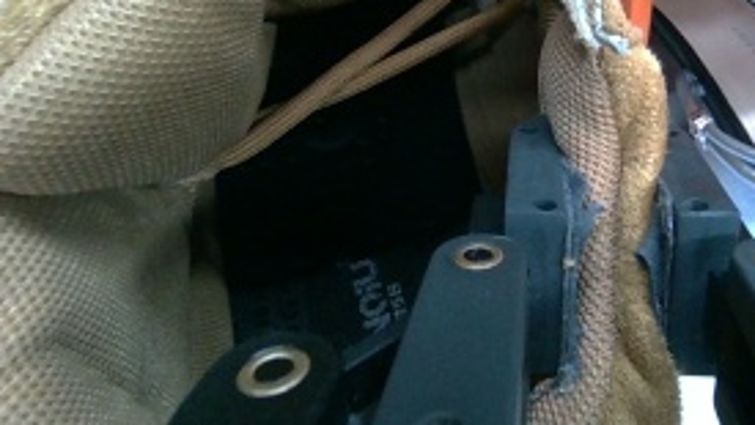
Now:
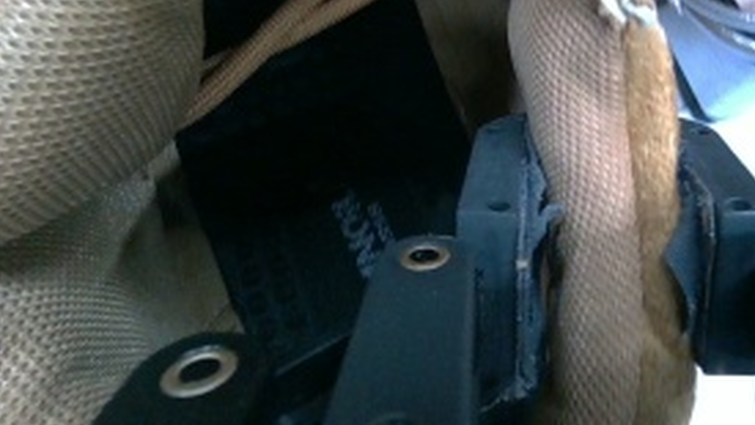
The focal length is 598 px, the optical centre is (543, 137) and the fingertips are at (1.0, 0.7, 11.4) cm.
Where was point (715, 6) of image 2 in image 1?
[735, 144]
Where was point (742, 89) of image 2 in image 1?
out of view
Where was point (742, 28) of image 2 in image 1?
out of view
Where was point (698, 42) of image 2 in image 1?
[722, 175]
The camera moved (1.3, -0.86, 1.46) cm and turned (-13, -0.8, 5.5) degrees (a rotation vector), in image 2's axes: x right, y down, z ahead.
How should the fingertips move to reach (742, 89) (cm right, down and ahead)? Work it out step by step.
In image 1: out of view, so can't triangulate
Estimated depth ≈ 20.8 cm
Right of the camera = (x − centre x) × depth ÷ focal length = (742 − 543) × 20.8 ÷ 598 = 6.9 cm
Down from the camera = (y − centre y) × depth ÷ focal length = (89 − 137) × 20.8 ÷ 598 = -1.7 cm
Offset = (right, down, depth) − fingertips = (6.9, -1.7, 20.8) − (1.0, 0.7, 11.4) = (5.9, -2.4, 9.4) cm
Between the fingers? no
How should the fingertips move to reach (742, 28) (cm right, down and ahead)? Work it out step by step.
In image 1: out of view, so can't triangulate
Estimated depth ≈ 16.4 cm
Right of the camera = (x − centre x) × depth ÷ focal length = (742 − 543) × 16.4 ÷ 598 = 5.5 cm
Down from the camera = (y − centre y) × depth ÷ focal length = (28 − 137) × 16.4 ÷ 598 = -3.0 cm
Offset = (right, down, depth) − fingertips = (5.5, -3.0, 16.4) − (1.0, 0.7, 11.4) = (4.5, -3.7, 5.0) cm
Between the fingers? no
